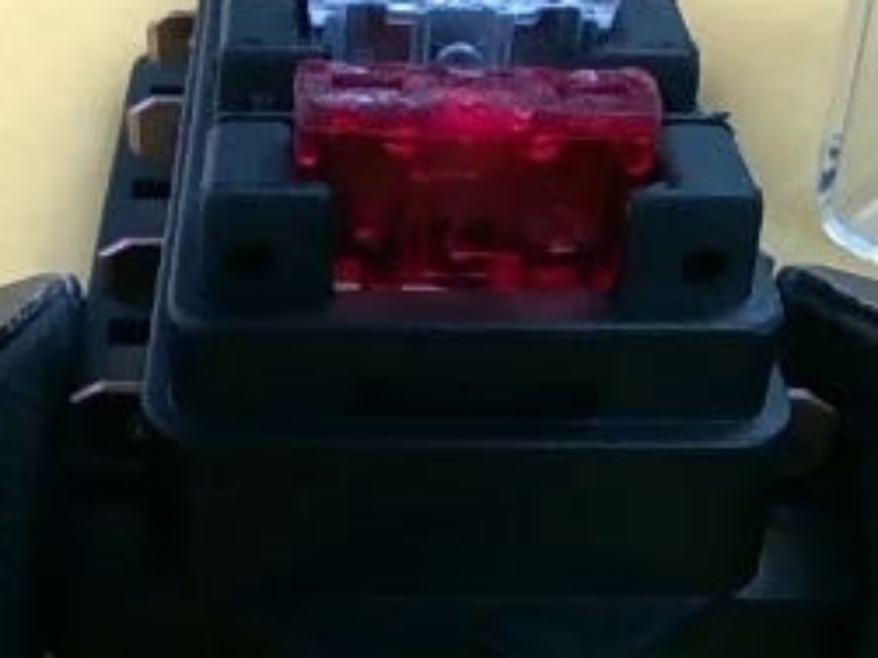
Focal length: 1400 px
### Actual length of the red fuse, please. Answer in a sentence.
I'd guess 1.8 centimeters.

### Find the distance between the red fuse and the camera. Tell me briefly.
7.6 centimeters from the camera.

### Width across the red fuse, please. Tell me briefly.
Something like 1.2 centimeters.

